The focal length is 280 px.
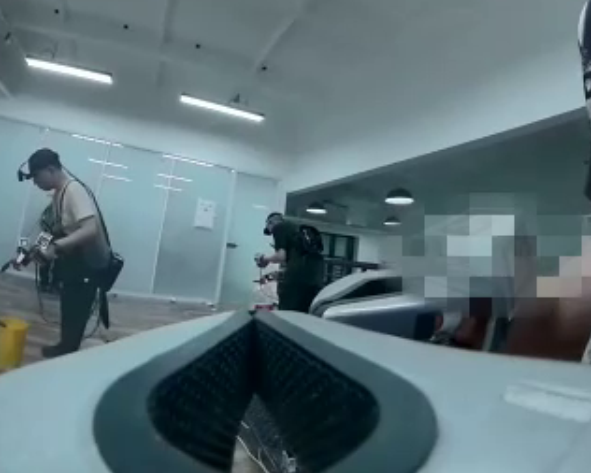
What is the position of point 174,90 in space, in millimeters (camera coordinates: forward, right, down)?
(3988, -1969, -2398)

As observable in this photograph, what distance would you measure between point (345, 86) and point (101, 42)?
3641mm

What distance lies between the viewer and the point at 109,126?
3610 millimetres

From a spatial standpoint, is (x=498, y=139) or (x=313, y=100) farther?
(x=313, y=100)

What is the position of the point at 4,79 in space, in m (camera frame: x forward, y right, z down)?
(2.478, -4.373, -2.214)

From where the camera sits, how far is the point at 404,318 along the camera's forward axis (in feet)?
0.555

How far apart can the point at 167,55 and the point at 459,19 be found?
3670mm

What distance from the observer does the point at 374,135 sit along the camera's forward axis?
3506 mm

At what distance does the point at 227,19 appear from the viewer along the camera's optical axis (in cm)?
264.7

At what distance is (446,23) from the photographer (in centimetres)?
242.6

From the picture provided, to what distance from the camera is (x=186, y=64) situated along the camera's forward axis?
3.315 metres

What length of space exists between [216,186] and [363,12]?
3407 millimetres

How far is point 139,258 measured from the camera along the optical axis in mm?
4089

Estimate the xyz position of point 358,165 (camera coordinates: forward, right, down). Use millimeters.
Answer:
(3789, 869, -944)

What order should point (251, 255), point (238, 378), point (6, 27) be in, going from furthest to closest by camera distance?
point (251, 255) → point (6, 27) → point (238, 378)

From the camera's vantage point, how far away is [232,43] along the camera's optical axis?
3063mm

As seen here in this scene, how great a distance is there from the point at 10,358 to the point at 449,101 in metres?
4.393

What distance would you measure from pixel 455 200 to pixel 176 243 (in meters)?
4.712

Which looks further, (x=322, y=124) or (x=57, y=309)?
(x=322, y=124)

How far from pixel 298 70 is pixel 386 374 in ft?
13.850

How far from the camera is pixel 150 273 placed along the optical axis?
4203 millimetres

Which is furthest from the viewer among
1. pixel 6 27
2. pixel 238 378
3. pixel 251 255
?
pixel 251 255
